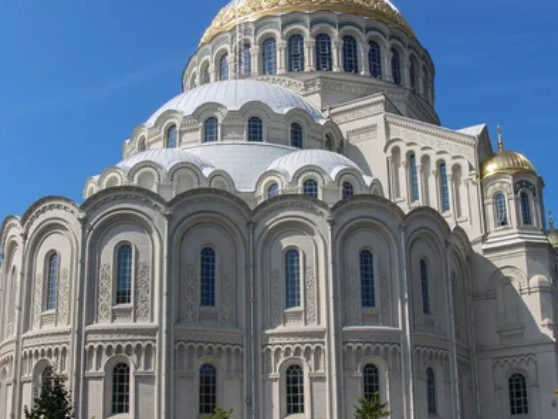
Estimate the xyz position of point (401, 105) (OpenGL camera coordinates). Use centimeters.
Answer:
(763, 648, -5293)

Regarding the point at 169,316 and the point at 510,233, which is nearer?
the point at 169,316

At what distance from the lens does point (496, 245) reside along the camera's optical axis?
42.2 m

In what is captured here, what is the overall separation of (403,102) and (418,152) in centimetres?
827

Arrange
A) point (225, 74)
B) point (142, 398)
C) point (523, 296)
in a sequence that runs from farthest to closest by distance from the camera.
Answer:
point (225, 74), point (523, 296), point (142, 398)

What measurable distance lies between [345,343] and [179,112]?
16528mm

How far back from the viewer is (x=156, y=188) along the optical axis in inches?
1535

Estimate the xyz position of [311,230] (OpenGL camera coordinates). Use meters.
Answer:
(1.42, -0.93, -36.97)

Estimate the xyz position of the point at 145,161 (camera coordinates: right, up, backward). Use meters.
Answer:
(-6.20, 2.25, -39.46)

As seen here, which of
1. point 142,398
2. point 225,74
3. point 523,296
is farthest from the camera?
point 225,74

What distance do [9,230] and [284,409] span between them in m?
15.4

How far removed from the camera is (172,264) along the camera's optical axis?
1393 inches

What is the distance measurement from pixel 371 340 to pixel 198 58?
1151 inches

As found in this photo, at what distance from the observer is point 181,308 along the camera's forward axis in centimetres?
3535

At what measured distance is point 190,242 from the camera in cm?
3641

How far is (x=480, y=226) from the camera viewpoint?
142 feet

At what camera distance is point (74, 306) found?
35.0 m

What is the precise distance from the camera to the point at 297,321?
118 ft

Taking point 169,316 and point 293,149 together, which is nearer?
point 169,316

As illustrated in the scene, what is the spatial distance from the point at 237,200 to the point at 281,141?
8.99 m

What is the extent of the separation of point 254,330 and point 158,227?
5.94 m

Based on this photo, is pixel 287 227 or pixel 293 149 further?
pixel 293 149

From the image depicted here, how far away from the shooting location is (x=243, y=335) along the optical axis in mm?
35779
